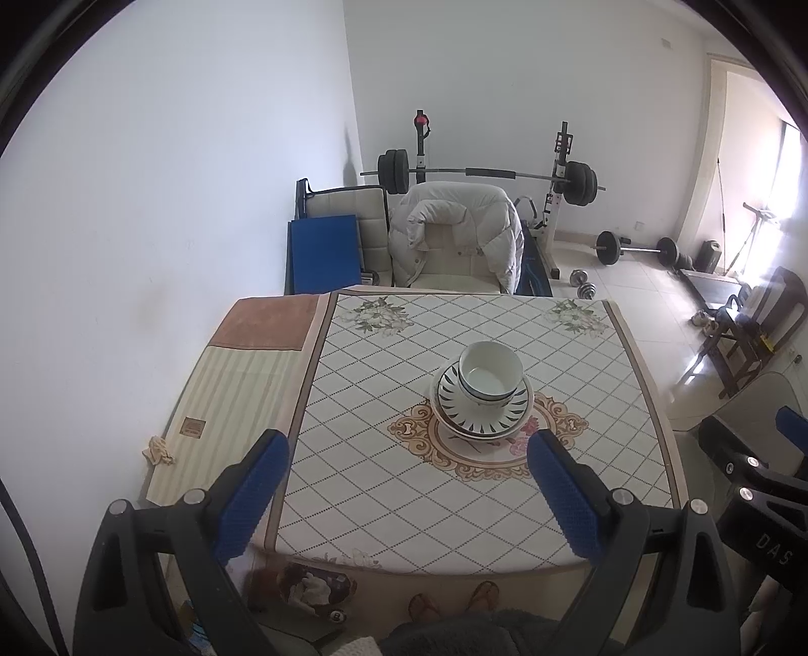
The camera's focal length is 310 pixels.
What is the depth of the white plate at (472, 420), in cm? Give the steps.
Physical size ≈ 19.4 cm
Opposite edges: (430, 392), (530, 414)
Size in the image = √((530 - 430)² + (414 - 392)²) = 102 px
Distance from the camera = focal length × physical size / size in the image = 310 × 19.4 / 102 = 59.0 cm
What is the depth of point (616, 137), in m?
1.594
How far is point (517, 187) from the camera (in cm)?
204.8
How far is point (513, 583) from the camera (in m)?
0.840
